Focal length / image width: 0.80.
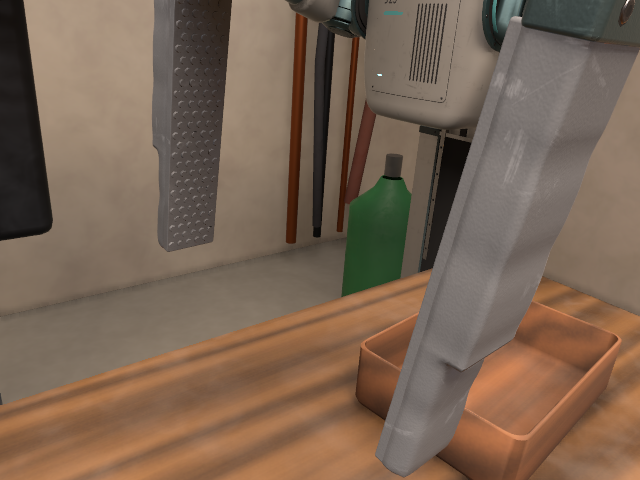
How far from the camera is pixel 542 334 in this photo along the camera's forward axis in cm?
45.9

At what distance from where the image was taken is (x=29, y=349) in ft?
6.020

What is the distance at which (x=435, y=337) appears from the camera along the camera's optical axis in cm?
12.3

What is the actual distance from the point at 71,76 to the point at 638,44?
2.120 m

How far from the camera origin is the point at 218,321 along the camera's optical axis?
2094 millimetres

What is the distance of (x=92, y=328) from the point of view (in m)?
1.986

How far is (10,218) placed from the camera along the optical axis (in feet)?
2.400

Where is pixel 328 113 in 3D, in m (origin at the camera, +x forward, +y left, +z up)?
(2.523, -0.042, 0.621)

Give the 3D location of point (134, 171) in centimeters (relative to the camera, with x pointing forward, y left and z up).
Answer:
(215.3, 77.7, 28.7)

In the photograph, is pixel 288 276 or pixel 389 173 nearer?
pixel 389 173

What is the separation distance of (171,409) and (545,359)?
1.053 feet

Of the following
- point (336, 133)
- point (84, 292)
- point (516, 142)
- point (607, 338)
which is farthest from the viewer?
point (336, 133)

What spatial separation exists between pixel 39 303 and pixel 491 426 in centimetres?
218.4

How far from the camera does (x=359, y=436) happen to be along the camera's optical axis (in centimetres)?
35.9

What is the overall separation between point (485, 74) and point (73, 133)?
1659 mm

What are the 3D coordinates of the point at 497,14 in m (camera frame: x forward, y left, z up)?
(0.778, -0.269, 0.341)

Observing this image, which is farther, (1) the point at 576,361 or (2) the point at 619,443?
(1) the point at 576,361

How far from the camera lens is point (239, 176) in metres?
2.474

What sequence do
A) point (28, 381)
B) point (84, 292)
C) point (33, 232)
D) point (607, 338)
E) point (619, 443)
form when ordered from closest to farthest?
1. point (619, 443)
2. point (607, 338)
3. point (33, 232)
4. point (28, 381)
5. point (84, 292)

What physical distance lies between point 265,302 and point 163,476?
1959 millimetres

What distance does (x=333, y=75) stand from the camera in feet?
8.581

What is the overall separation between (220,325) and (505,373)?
1.739 metres
